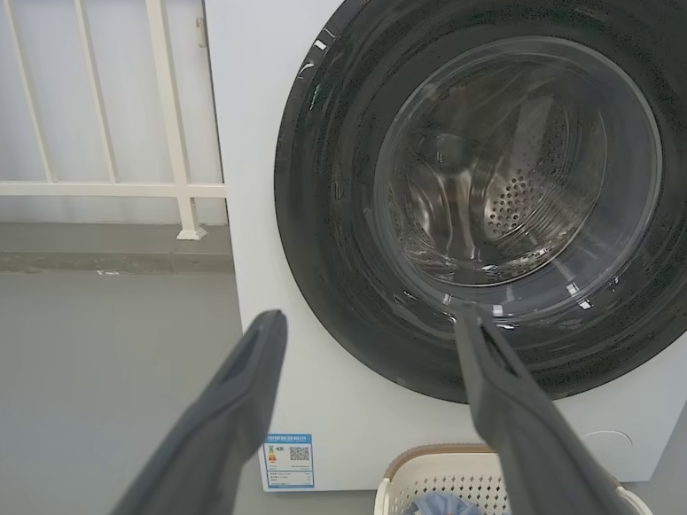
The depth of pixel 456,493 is 56 centimetres.
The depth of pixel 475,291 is 51 centimetres.
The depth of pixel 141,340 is 100 centimetres.
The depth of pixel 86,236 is 135 centimetres.
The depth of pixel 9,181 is 129 centimetres.
